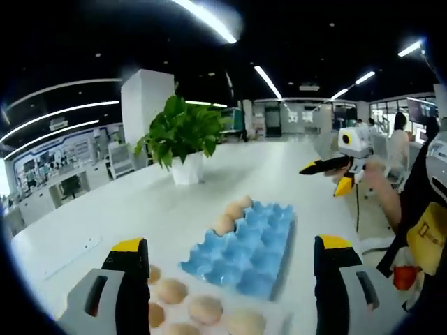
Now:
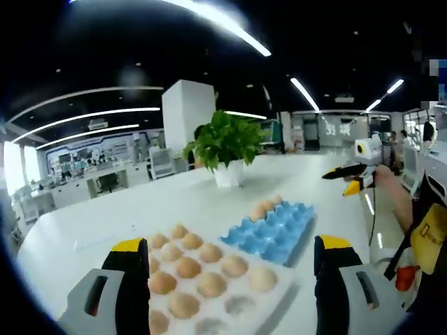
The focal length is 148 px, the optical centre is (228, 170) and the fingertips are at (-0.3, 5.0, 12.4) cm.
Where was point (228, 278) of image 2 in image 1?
[199, 326]
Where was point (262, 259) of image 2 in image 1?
[239, 294]
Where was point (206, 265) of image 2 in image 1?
[168, 308]
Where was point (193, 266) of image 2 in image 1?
[154, 309]
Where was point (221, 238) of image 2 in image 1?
[182, 264]
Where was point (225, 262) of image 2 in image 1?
[192, 306]
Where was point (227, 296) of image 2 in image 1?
out of view
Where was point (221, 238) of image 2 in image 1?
[181, 264]
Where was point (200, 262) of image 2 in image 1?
[160, 304]
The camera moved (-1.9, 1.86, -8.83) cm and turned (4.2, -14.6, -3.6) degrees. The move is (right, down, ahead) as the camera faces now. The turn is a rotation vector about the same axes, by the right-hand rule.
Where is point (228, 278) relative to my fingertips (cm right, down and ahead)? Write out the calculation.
In image 1: (199, 326)
Lens distortion: too large to triangulate
Depth by eye: about 17.3 cm
Right of the camera: about -0.1 cm
Down from the camera: about 15.8 cm
From the fingertips = (right, down, depth) - fingertips = (-0.1, 15.8, 17.3) - (-0.3, 5.0, 12.4) = (0.2, 10.8, 4.9) cm
Between the fingers? no
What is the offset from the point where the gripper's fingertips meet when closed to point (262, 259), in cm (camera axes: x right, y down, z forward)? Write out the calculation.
In image 1: (239, 294)
Lens distortion: too large to triangulate
Depth by eye: about 20.5 cm
Right of the camera: about 5.4 cm
Down from the camera: about 14.5 cm
From the fingertips = (right, down, depth) - fingertips = (5.4, 14.5, 20.5) - (-0.3, 5.0, 12.4) = (5.7, 9.5, 8.1) cm
Between the fingers? no
